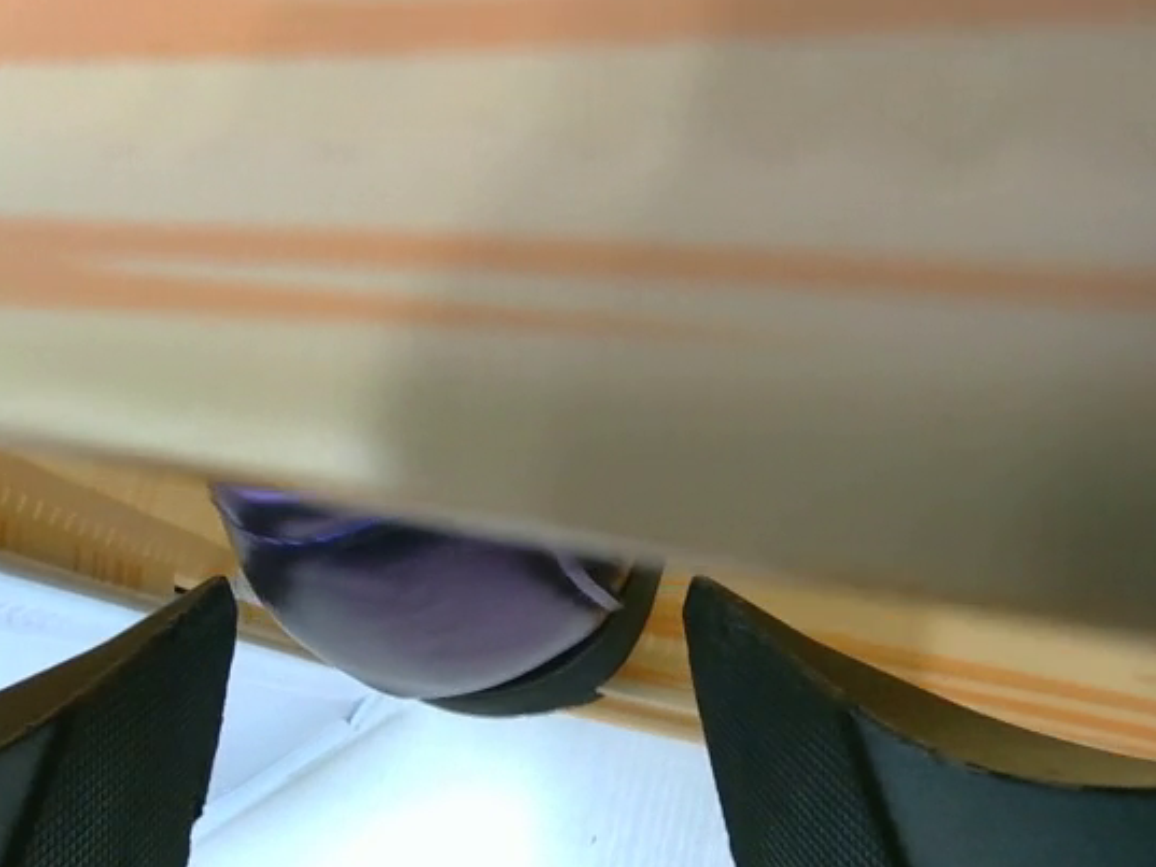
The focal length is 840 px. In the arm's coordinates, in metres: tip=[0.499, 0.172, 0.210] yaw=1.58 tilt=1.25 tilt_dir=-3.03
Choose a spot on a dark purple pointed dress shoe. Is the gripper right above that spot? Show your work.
Dark purple pointed dress shoe: at (364, 590)
Going straight down, the gripper lands at: (457, 601)
Offset right in the picture ≈ -0.008 m
Offset up in the picture ≈ -0.003 m
Picture right, in the arm's axes = (cos(yaw), sin(yaw)) = (cos(1.58), sin(1.58)) = (-0.009, 1.000)
Picture up, in the arm's axes = (-sin(yaw), cos(yaw)) = (-1.000, -0.009)
Move = offset right · picture right + offset up · picture up = -0.008 · (-0.009, 1.000) + (-0.003) · (-1.000, -0.009) = (0.003, -0.008) m
Goal = tip + move = (0.499, 0.172) + (0.003, -0.008) = (0.502, 0.164) m
Distance to move = √(0.003² + (-0.008)²) = 0.009 m
Lined up (within 0.02 m)? 0.009 < 0.02, so yes
